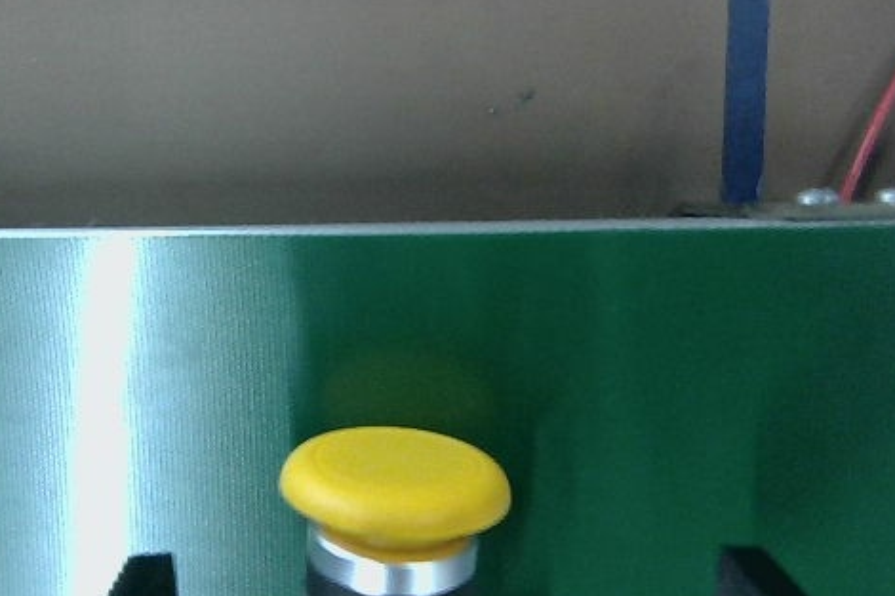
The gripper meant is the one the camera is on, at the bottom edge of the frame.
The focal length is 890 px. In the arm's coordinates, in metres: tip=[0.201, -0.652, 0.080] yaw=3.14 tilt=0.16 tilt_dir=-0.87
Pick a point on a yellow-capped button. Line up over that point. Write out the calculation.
Yellow-capped button: at (398, 494)
Going straight down, the gripper lands at: (440, 570)
Offset right in the image ~ -0.006 m
Offset up in the image ~ 0.017 m
Image right, in the arm's axes = (cos(yaw), sin(yaw)) = (cos(3.14), sin(3.14)) = (-1.000, 0.002)
Image up, in the arm's axes = (-sin(yaw), cos(yaw)) = (-0.002, -1.000)
Move = offset right * image right + offset up * image up = -0.006 * (-1.000, 0.002) + 0.017 * (-0.002, -1.000) = (0.006, -0.017) m
New position = tip + move = (0.201, -0.652) + (0.006, -0.017) = (0.207, -0.669) m
Length of the move = sqrt(0.006**2 + (-0.017)**2) = 0.018 m
Lined up before the move (within 0.02 m)? 0.018 < 0.02, so yes
